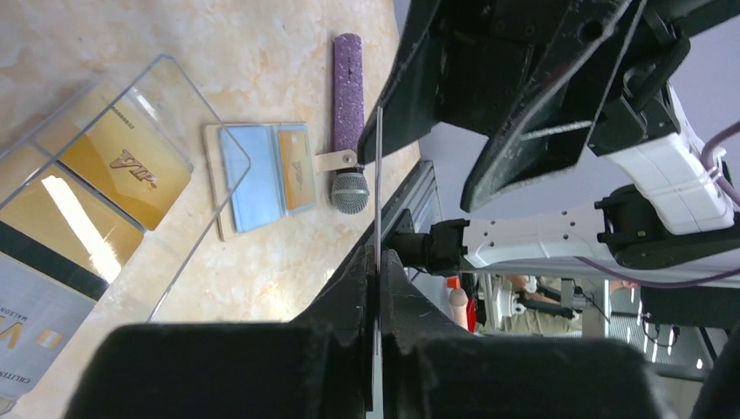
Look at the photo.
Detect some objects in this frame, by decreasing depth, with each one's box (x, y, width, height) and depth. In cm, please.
purple microphone: [332, 33, 37, 181]; 48.3 cm
blue notepad: [219, 126, 65, 107]; 37.1 cm
clear acrylic box: [0, 55, 250, 357]; 24.1 cm

